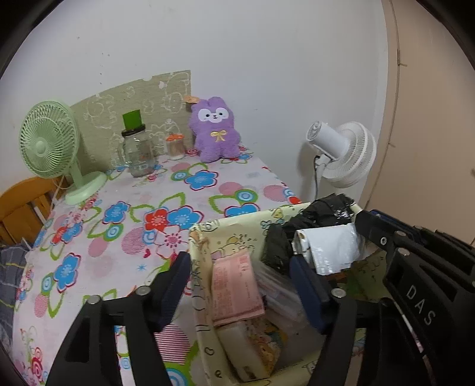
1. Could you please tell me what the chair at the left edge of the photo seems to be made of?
Wood
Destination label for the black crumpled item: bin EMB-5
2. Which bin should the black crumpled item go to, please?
Bin EMB-5
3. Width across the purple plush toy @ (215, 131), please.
0.124 m, roughly.
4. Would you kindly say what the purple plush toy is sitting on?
The table
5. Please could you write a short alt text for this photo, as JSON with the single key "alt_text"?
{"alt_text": "A black gripper reaches toward a patterned bin full of items on a table, with two fans and a purple plush toy nearby."}
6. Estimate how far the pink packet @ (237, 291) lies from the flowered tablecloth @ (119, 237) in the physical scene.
I get 0.274 m.
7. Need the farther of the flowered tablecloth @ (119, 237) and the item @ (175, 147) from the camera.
That would be the item @ (175, 147).
